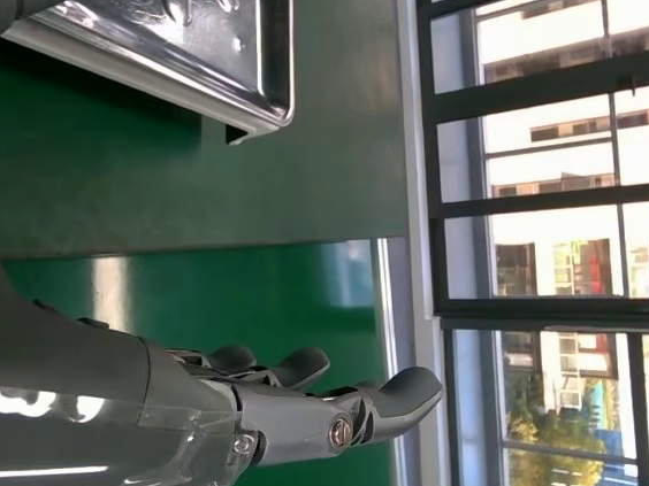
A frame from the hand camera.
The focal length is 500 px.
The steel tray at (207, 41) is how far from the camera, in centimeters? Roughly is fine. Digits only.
31
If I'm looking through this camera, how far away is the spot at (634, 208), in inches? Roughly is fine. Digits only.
110
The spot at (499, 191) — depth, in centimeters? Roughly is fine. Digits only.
311
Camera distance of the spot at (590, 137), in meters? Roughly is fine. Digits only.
2.88
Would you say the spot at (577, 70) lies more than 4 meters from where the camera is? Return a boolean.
false
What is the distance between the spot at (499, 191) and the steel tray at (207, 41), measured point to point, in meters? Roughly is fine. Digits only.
3.04
